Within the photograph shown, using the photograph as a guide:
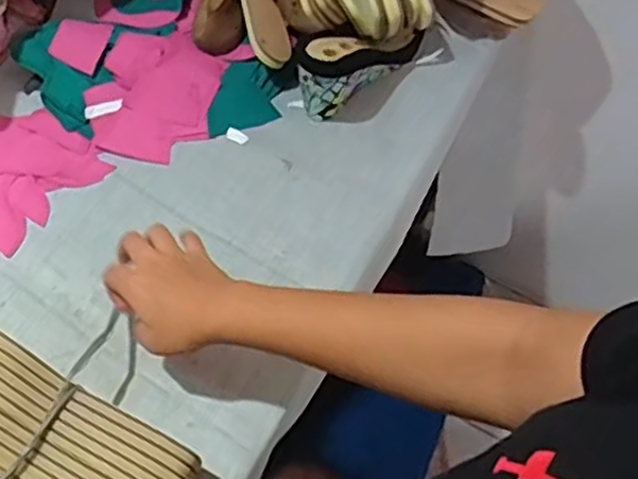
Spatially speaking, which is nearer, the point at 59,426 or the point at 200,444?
the point at 59,426

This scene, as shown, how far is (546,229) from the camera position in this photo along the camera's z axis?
4.335 ft

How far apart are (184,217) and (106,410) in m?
0.22

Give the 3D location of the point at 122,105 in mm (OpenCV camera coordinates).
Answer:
(-207, -141, 742)

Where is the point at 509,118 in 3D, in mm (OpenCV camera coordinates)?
(299, -195, 1181)

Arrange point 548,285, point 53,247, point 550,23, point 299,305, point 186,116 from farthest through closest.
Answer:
point 548,285 → point 550,23 → point 186,116 → point 53,247 → point 299,305

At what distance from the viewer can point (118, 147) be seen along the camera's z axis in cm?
72.4

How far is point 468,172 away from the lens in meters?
1.28

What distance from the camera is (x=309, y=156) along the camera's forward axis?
0.74 metres

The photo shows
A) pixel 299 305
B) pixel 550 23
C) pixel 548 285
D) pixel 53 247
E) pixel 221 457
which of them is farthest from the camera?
pixel 548 285

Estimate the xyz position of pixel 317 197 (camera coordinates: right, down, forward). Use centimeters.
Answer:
(-0.3, -4.3, 72.3)

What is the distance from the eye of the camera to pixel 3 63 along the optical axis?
76.3 centimetres

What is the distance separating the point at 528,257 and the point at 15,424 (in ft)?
3.47

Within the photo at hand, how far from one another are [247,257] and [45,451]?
250 millimetres

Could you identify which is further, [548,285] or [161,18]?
[548,285]

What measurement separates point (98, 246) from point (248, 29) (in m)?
0.27

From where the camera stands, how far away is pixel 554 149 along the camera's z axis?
1.20m

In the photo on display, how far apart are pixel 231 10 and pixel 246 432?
0.44 meters

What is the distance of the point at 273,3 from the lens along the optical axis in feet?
2.55

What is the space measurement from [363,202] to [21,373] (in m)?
0.36

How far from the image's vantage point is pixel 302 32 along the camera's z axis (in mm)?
790

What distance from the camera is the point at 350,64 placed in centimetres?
71.5

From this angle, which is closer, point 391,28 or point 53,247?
point 53,247
